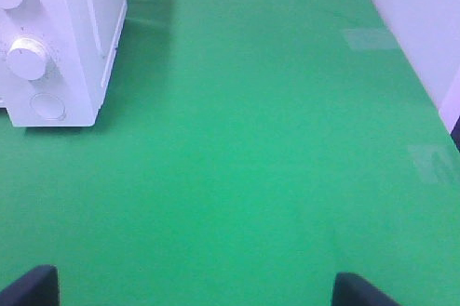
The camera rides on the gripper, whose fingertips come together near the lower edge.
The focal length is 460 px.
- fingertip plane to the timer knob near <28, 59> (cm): 35.4
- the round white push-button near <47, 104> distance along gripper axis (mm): 394
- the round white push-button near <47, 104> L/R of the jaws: left
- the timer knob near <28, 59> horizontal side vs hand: left
